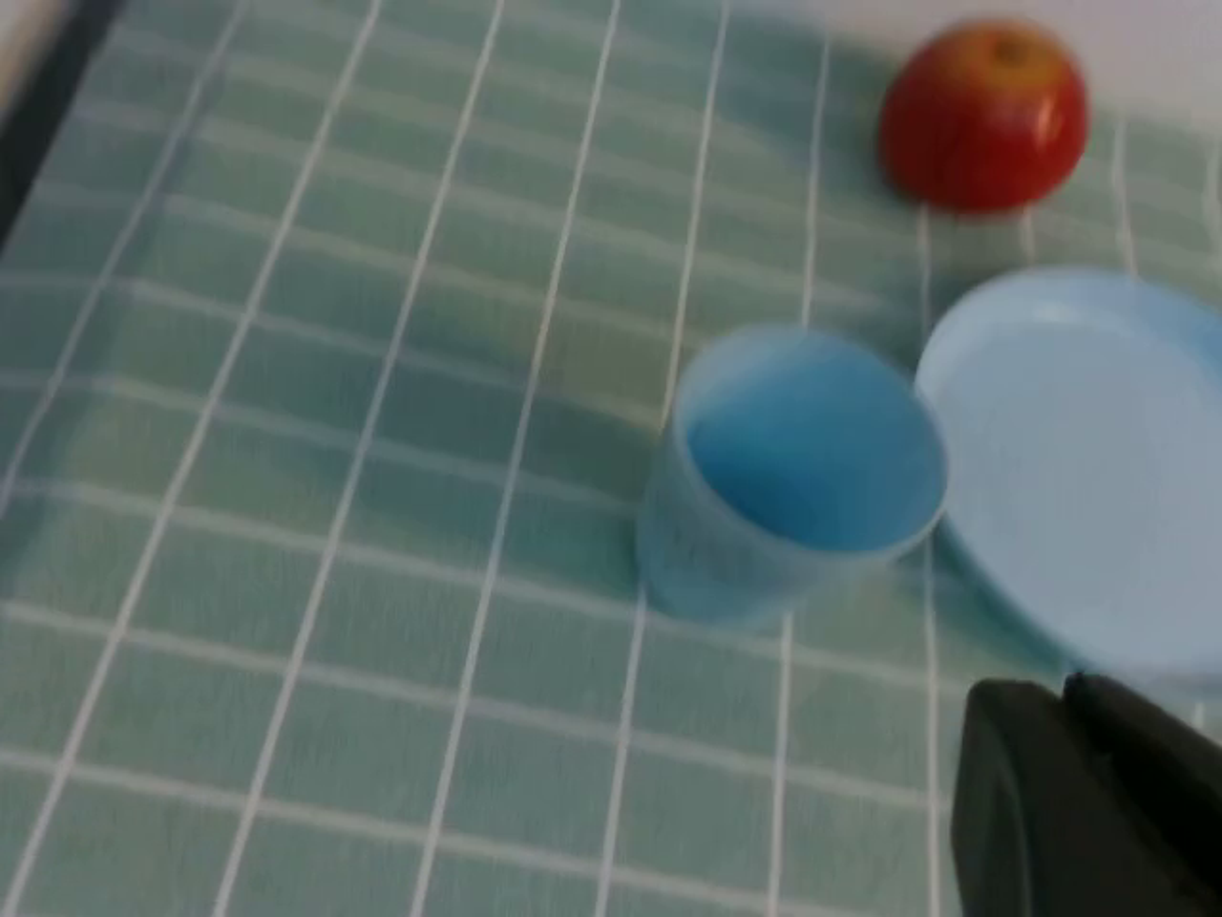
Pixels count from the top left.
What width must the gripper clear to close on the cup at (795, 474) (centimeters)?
9.5 centimeters, roughly.
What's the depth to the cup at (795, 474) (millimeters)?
The camera is 377 millimeters from the cup at (795, 474).
